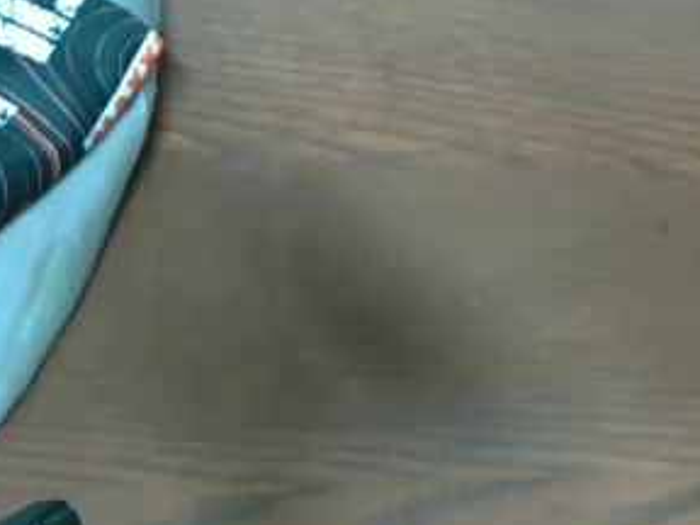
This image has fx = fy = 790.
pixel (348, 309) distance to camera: 40.8 centimeters
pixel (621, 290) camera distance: 42.1 centimeters
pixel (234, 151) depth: 45.2 centimeters
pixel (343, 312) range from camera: 40.7 centimeters
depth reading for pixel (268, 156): 45.1 centimeters
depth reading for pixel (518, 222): 43.8 centimeters
